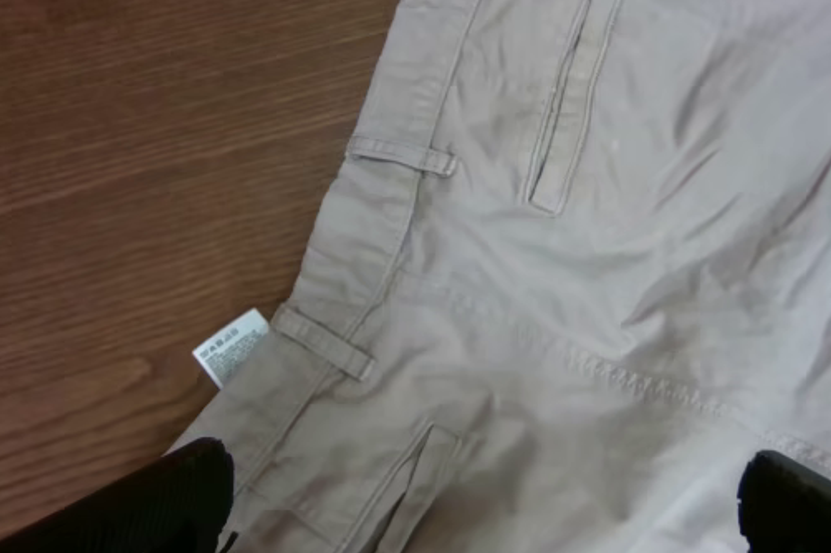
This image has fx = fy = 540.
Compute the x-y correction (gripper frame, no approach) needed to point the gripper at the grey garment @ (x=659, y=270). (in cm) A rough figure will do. The sideways and vertical offset from the gripper's axis to the grey garment @ (x=659, y=270) is 10 cm to the right and 6 cm down.
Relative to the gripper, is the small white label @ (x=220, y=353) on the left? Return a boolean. true
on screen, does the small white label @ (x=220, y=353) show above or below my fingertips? The small white label @ (x=220, y=353) appears above the fingertips in the 2D image.
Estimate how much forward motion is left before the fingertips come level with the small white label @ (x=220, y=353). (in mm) 155 mm.
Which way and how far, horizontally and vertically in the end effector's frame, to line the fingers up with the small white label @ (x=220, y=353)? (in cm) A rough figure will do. You'd move 14 cm to the left and 8 cm down.
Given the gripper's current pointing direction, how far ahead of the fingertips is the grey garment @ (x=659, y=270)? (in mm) 205 mm along the approach axis.
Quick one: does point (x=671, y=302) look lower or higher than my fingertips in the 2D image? Point (x=671, y=302) is higher in the 2D image.
